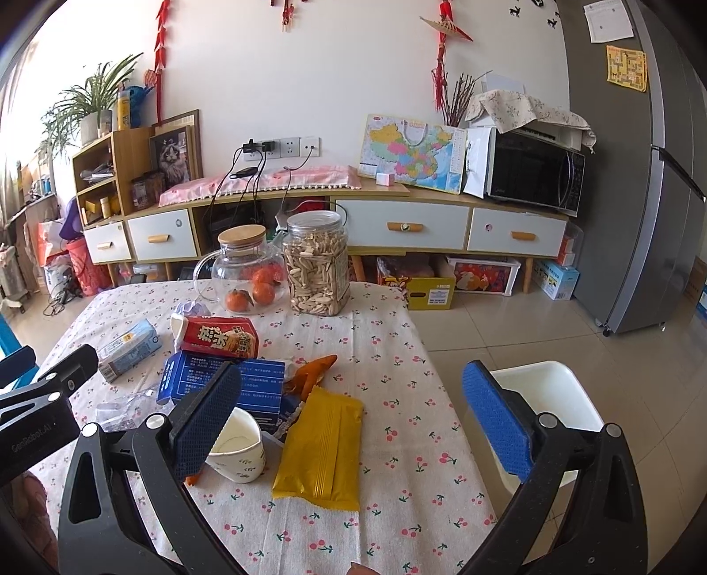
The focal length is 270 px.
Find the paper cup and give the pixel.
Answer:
(239, 447)

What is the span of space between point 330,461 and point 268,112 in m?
1.210

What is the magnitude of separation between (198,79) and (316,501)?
1.473 meters

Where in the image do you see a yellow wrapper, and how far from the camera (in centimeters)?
(323, 447), 21.8 centimeters

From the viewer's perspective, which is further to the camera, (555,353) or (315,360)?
(555,353)

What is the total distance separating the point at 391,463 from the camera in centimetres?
22.6

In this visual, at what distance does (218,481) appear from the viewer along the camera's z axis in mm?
194

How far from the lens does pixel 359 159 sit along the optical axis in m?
1.051

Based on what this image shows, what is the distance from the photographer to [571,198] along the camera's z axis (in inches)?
30.39

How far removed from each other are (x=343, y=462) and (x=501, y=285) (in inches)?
42.59

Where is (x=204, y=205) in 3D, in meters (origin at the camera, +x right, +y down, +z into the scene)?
(-0.582, -0.322, 0.916)

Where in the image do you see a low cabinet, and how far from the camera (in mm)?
(398,221), 905 mm

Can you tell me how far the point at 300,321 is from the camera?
424 mm

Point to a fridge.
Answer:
[636, 177]

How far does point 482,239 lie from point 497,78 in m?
0.788

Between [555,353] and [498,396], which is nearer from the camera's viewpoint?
[498,396]

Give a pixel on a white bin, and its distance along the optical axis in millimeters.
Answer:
[544, 398], 404 millimeters

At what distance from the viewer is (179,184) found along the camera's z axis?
1.012 metres

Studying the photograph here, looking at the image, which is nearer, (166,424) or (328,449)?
(166,424)

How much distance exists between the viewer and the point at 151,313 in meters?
0.418

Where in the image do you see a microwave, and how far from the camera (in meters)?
(535, 173), 0.750 meters

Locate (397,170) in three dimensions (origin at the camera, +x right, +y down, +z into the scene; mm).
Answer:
(172, -463, 997)

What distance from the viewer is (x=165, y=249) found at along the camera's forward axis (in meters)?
0.934
